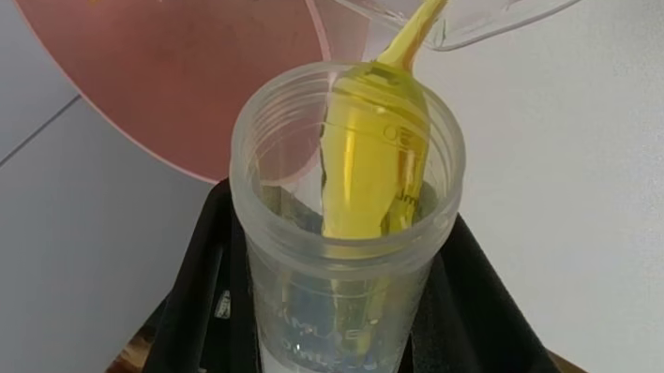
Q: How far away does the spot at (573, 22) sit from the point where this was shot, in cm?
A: 21.4cm.
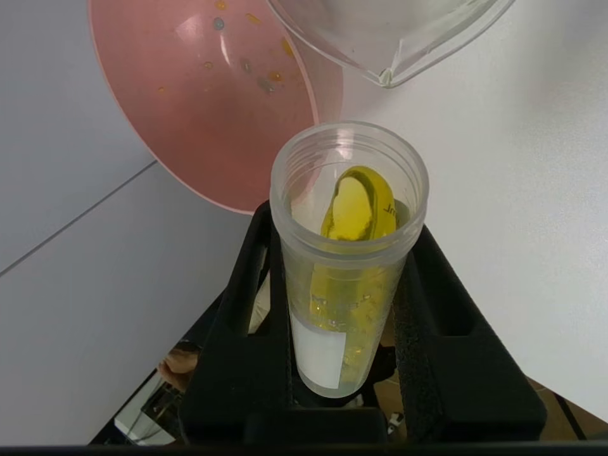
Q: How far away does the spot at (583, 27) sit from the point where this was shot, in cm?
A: 16.9cm.
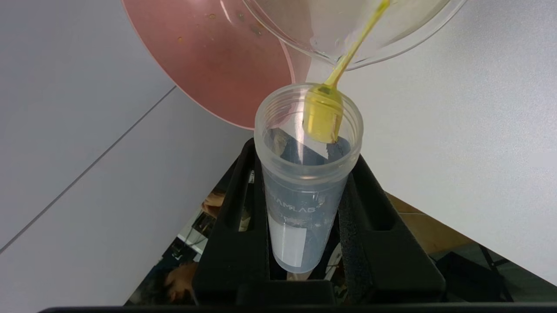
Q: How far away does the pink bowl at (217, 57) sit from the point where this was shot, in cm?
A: 26.1cm.
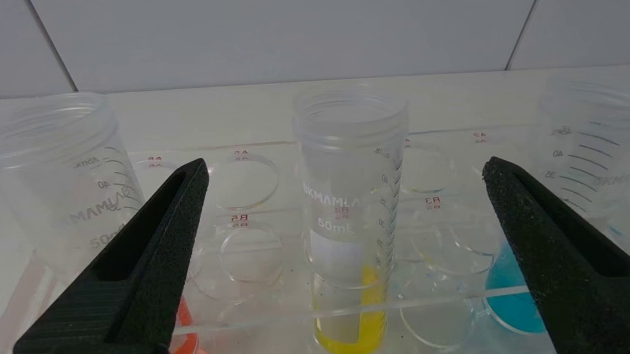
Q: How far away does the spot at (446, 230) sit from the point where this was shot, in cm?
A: 21.2cm.
